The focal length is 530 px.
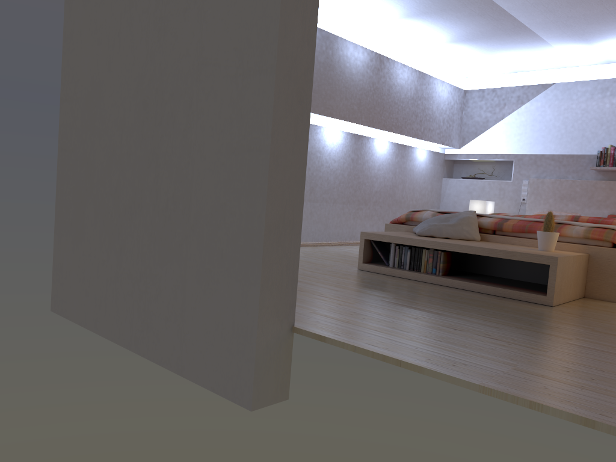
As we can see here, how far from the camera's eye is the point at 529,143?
695cm

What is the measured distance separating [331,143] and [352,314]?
11.8 feet

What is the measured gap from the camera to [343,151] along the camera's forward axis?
6076 millimetres

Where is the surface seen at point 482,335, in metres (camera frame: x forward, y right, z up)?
(2.37, 0.77, -0.47)

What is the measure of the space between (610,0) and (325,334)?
4123 mm

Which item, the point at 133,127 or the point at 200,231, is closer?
the point at 200,231

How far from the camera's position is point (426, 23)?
542 centimetres

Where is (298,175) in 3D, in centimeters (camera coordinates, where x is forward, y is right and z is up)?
(222, -4, 23)

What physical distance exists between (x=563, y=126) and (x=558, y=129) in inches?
2.4

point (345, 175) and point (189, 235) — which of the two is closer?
point (189, 235)

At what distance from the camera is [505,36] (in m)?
5.62

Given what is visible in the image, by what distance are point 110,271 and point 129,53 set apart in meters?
1.18

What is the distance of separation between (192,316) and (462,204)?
5870 mm

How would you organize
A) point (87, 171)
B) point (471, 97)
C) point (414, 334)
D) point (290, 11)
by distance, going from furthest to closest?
point (471, 97) > point (87, 171) > point (414, 334) > point (290, 11)

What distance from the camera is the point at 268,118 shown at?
2.09m

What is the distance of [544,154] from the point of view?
6.82 metres

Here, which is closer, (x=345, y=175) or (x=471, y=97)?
(x=345, y=175)

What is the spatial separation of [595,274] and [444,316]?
1597mm

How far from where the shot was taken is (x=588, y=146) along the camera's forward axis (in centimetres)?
648

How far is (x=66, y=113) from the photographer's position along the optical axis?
3.35 meters

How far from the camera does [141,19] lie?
2.74 meters

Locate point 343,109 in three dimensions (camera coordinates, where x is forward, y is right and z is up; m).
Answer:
(5.65, 0.37, 1.29)

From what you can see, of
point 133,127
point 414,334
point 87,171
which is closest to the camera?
point 414,334
